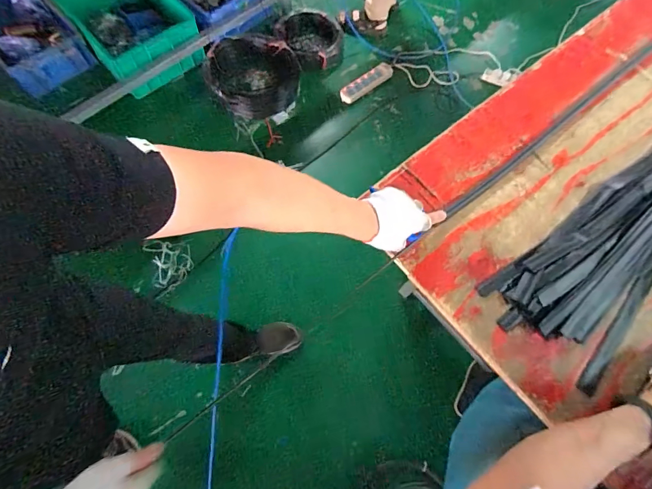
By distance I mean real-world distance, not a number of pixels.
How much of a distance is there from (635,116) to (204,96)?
154.4 centimetres

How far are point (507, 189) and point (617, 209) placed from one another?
0.201 metres

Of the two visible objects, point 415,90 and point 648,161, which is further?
point 415,90

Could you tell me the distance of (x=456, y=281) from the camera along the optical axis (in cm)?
65.7

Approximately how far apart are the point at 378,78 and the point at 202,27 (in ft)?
2.772

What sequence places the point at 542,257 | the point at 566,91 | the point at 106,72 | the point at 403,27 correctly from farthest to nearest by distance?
the point at 403,27 → the point at 106,72 → the point at 566,91 → the point at 542,257

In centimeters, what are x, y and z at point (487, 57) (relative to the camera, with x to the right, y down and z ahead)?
(78.5, -90.8, 176.7)

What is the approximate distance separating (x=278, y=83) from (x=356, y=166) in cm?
58.4

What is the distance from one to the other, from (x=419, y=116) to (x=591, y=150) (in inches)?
39.84

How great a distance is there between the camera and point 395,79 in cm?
177.5

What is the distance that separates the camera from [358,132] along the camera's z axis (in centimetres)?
163.6

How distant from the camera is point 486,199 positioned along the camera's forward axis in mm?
712

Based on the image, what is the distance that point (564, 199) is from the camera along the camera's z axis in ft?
2.347

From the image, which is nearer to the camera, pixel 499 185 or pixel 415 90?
pixel 499 185

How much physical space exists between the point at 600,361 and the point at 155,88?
184.5cm

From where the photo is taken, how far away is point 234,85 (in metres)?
1.697

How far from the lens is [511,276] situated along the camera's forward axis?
2.142 feet

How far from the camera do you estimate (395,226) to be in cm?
61.9

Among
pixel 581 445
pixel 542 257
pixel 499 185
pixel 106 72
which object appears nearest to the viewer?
pixel 581 445

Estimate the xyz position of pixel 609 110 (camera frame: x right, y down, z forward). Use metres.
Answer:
(0.626, -0.297, 0.804)

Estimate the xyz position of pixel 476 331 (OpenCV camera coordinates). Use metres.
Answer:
(0.262, 0.152, 0.635)

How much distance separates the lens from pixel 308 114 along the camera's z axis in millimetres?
1709

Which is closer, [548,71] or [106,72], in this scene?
[548,71]
